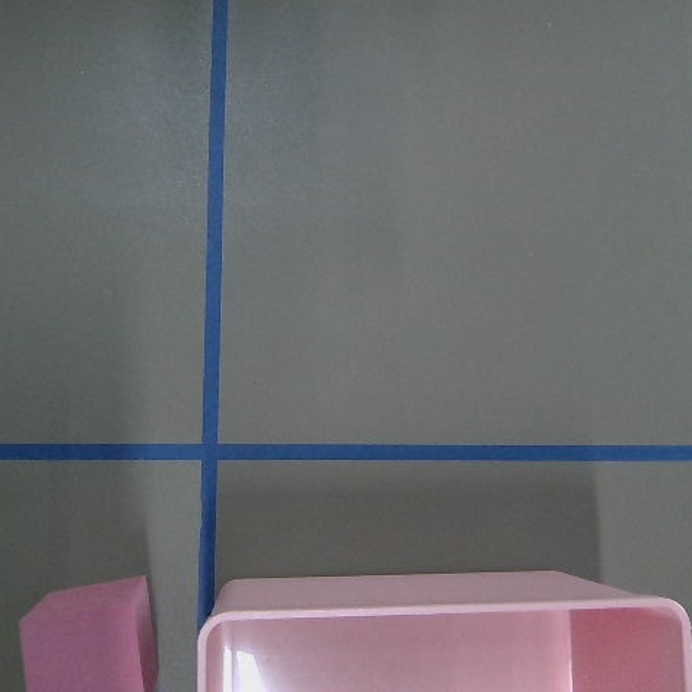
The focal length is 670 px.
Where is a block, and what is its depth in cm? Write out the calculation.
Pixel: (86, 637)
Edge pixels: (23, 648), (152, 633)
Apparent span = √((152 - 23)² + (648 - 633)²) = 130 px
Physical span ≈ 7.1 cm
Depth = focal length · physical span / apparent span = 670 · 7.1 / 130 = 36.6 cm
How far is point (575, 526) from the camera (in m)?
0.439
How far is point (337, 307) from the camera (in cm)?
44.2
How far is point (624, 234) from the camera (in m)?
0.461
